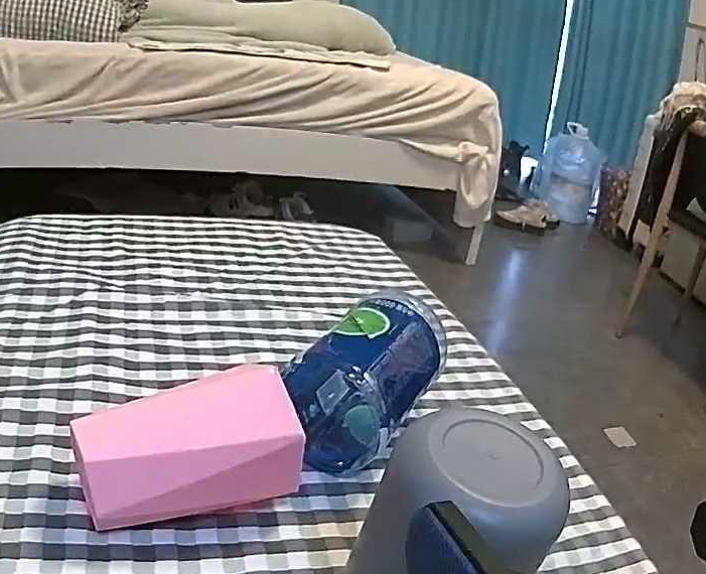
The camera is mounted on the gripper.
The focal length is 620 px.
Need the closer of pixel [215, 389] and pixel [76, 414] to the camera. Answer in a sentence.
Pretty sure it's pixel [215, 389].
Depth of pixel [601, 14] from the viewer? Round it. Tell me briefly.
332cm, roughly.
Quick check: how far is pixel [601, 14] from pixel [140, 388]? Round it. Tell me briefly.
Approximately 384cm.
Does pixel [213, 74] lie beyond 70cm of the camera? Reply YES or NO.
YES
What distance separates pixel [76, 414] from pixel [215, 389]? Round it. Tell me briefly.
Looks like 10cm.
